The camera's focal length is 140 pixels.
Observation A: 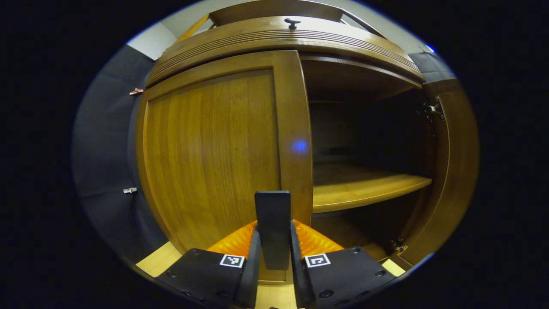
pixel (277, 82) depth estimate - 5 inches
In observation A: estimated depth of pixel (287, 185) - 6 inches
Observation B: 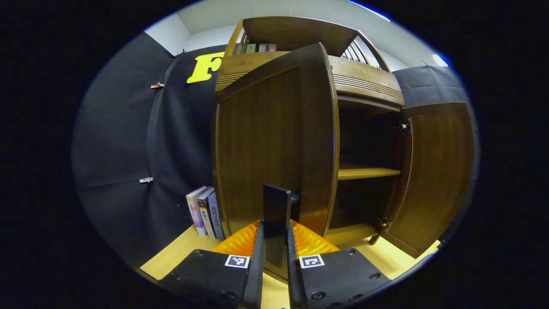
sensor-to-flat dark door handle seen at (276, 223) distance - 4 inches
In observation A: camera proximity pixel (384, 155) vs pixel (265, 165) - pixel (265, 165)
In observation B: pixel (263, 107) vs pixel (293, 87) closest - pixel (293, 87)
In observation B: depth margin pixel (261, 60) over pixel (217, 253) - 9 inches
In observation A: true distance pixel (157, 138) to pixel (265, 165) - 7 inches
